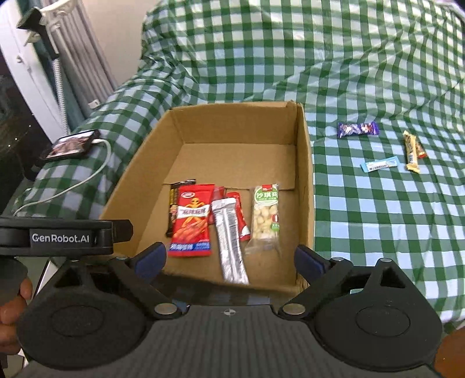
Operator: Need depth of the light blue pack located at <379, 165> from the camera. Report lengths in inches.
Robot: Its depth is about 15.0 in.
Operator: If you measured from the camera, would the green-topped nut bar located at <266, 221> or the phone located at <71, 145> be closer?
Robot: Closer: the green-topped nut bar
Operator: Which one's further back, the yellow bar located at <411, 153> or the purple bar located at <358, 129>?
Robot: It's the purple bar.
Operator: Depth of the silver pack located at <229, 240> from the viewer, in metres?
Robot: Estimated at 0.304 m.
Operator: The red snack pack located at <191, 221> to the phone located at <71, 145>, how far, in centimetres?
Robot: Best guess: 30.7 cm.
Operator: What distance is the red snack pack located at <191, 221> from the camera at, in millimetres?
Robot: Roughly 328 mm.
